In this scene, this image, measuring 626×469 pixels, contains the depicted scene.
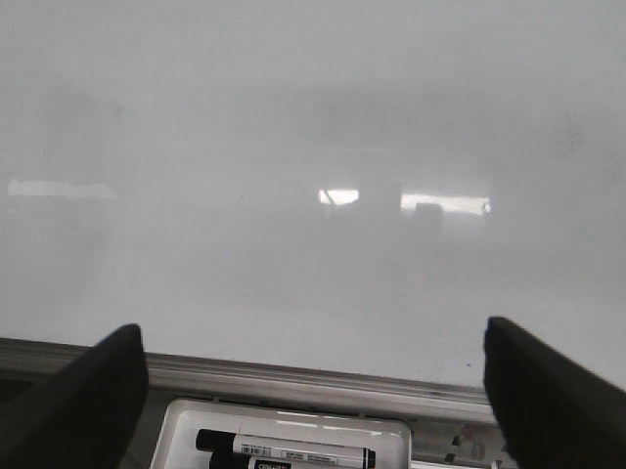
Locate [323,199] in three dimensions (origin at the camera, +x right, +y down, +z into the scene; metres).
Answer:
(0.003, -0.012, 0.243)

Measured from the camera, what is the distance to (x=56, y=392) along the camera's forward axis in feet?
0.273

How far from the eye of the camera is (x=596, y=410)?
2.90 inches

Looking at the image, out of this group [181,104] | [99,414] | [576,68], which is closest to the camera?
[99,414]

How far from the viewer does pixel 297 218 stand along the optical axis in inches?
9.70

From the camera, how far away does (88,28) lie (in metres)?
0.247

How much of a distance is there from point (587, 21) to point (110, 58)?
229 millimetres

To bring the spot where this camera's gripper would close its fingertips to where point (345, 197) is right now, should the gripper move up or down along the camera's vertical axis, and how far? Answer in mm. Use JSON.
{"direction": "up", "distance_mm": 45}

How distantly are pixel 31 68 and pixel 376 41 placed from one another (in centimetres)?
18.1

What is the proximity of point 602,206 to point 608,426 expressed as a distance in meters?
0.185

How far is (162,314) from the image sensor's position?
264 mm

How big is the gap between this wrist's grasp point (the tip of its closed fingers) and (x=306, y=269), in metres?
0.132

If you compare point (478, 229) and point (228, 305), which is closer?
point (478, 229)

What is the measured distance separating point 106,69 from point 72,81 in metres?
0.020

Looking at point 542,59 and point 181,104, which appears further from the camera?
point 181,104

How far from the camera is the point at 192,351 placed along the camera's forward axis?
26.5 centimetres

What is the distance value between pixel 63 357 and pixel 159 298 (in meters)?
0.068

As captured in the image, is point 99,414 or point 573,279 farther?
point 573,279

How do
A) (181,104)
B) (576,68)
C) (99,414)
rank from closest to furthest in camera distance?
(99,414) → (576,68) → (181,104)

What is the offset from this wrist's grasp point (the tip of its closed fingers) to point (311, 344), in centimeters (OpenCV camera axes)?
(-0.4, 3.2, 13.7)

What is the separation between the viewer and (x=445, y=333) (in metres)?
0.244

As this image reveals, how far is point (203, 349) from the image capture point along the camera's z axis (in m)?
0.264

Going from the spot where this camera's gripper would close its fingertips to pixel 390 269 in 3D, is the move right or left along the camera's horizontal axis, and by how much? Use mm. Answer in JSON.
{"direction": "right", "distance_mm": 37}

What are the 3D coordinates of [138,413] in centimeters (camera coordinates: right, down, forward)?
(-3.7, 3.9, 9.9)

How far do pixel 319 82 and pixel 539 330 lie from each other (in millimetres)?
163

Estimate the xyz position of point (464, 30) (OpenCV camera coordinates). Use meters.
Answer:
(0.068, -0.089, 0.223)

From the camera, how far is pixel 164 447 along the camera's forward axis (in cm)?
38.4
